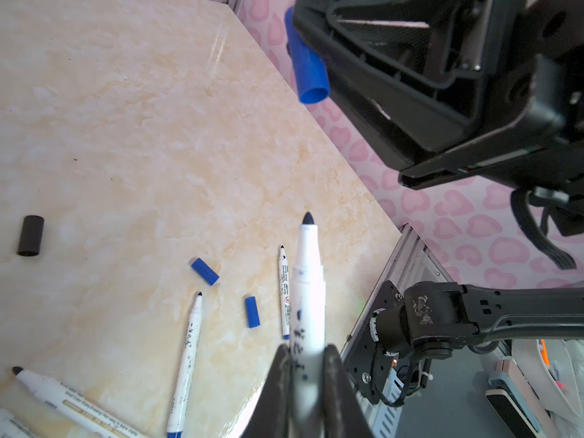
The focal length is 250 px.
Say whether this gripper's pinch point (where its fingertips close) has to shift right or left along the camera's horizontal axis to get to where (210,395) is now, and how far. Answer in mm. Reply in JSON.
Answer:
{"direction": "left", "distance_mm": 89}

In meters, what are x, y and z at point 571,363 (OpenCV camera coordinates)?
(0.713, 0.344, 0.584)

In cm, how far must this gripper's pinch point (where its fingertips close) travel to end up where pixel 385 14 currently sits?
13.6

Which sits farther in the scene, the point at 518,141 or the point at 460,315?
the point at 460,315

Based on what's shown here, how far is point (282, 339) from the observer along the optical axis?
32.7cm

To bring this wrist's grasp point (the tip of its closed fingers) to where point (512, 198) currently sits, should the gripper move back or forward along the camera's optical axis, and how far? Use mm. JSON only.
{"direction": "forward", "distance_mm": 25}

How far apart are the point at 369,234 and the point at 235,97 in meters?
0.382

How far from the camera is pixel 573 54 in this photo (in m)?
0.067

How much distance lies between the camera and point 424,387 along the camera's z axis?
0.400m

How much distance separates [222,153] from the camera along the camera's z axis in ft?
1.356

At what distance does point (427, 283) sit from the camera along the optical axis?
0.327 meters

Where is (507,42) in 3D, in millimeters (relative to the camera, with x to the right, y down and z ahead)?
(80, -61, 86)

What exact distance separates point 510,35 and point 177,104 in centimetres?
43.1

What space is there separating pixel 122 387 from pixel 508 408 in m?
0.663

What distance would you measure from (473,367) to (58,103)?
0.823 meters

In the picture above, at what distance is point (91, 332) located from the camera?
23.9 centimetres

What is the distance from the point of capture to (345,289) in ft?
1.390

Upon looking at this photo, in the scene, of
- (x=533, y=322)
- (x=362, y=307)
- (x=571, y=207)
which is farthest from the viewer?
(x=362, y=307)

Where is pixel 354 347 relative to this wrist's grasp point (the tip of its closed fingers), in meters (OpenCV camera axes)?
(0.091, 0.132, 0.275)

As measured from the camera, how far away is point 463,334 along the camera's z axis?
0.275m

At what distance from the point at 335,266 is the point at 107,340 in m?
0.318

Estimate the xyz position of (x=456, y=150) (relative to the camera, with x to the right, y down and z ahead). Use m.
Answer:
(0.066, -0.026, 0.094)

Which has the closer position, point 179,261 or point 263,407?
point 263,407

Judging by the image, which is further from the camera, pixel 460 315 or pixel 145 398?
pixel 460 315

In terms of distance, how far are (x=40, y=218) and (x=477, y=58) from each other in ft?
1.158

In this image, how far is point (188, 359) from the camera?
0.837 feet

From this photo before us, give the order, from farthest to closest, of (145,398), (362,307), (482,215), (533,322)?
1. (482,215)
2. (362,307)
3. (533,322)
4. (145,398)
